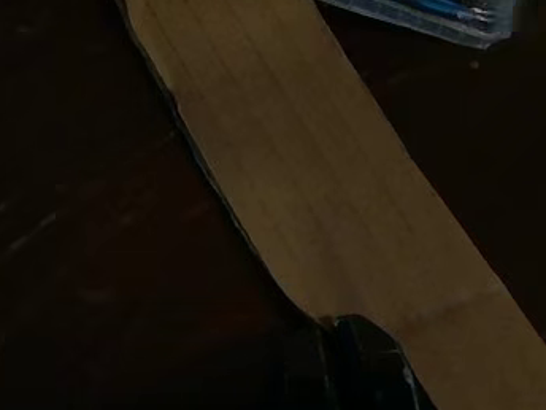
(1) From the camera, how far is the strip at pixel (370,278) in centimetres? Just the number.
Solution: 10.8
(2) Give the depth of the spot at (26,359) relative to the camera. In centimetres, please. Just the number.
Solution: 9.2
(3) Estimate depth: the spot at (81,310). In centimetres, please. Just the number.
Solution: 9.5
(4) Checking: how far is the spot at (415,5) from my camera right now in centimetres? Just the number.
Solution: 13.2
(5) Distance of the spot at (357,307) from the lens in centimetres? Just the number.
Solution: 10.6
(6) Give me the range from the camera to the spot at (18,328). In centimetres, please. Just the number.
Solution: 9.4
